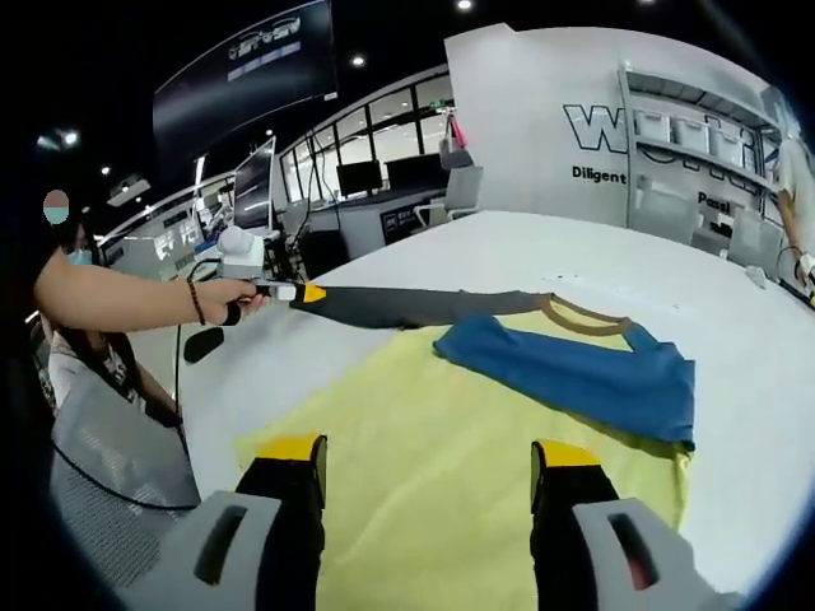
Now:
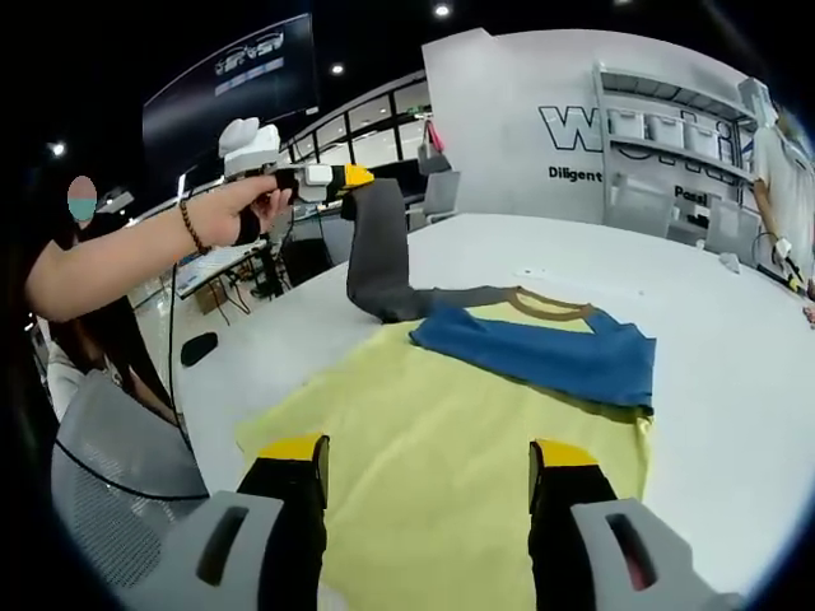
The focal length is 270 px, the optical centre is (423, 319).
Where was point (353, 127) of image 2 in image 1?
[374, 120]
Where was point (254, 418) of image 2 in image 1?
[257, 429]
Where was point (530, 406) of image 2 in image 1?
[565, 435]
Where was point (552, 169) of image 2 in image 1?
[575, 169]
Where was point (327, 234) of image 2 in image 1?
[345, 226]
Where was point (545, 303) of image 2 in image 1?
[581, 314]
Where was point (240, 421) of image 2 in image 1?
[242, 432]
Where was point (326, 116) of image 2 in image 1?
[346, 108]
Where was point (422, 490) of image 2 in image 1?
[443, 531]
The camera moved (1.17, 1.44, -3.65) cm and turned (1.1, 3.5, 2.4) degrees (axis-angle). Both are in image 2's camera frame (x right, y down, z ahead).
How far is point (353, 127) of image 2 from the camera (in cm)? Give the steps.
Match in image 1: (374, 120)
Lens distortion: too large to triangulate
Estimated depth ≈ 349.2 cm
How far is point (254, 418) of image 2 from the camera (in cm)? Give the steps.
Match in image 1: (257, 429)
Lens distortion: too large to triangulate
Estimated depth ≈ 25.1 cm
